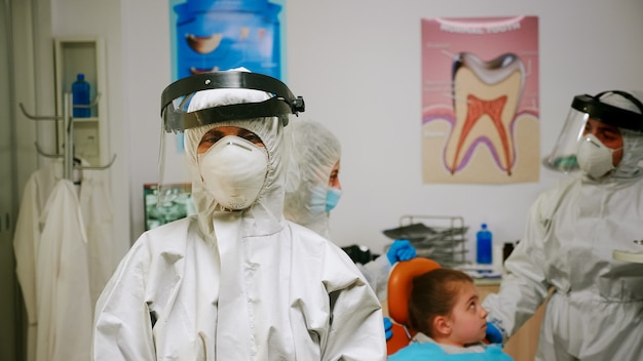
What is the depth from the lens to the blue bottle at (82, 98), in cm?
327.9
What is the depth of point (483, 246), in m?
3.594
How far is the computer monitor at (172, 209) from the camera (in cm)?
340.5
